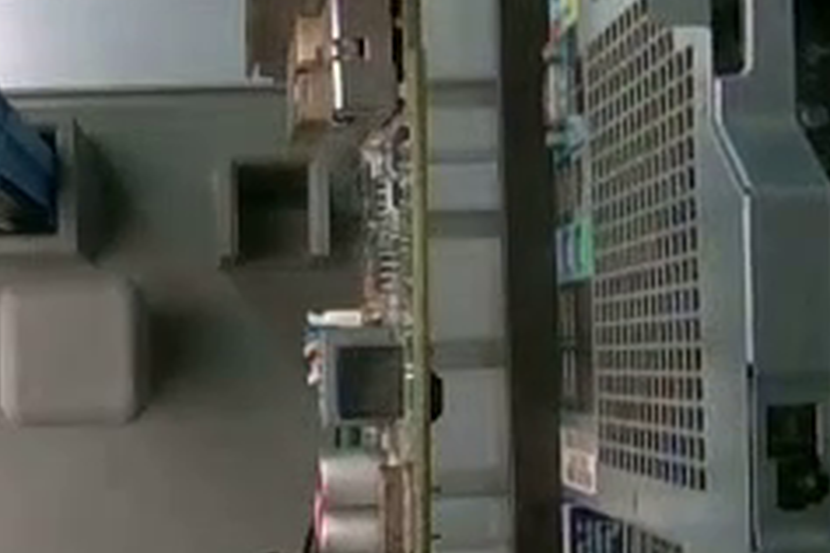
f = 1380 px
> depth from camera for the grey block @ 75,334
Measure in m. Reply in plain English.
The grey block @ 75,334 appears at a camera distance of 0.276 m.
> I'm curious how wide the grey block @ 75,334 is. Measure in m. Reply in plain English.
The grey block @ 75,334 has a width of 0.029 m.
